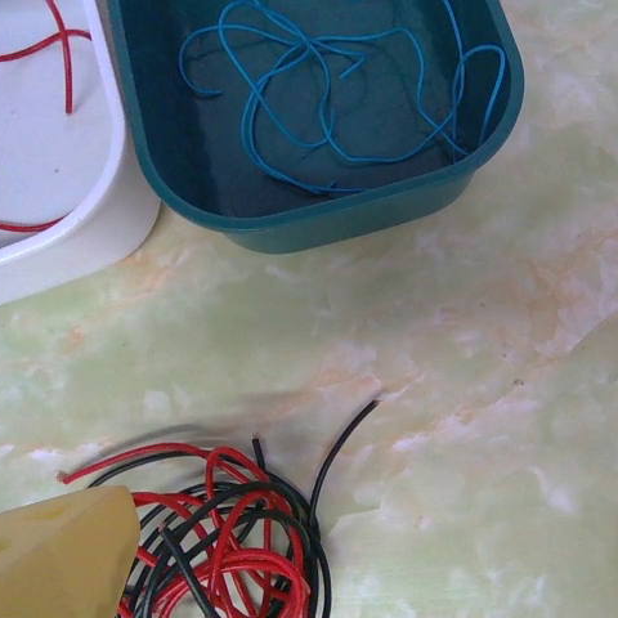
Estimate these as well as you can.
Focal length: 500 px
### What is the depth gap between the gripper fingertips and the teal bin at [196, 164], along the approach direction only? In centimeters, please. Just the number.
20

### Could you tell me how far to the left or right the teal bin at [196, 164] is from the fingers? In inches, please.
left: 4

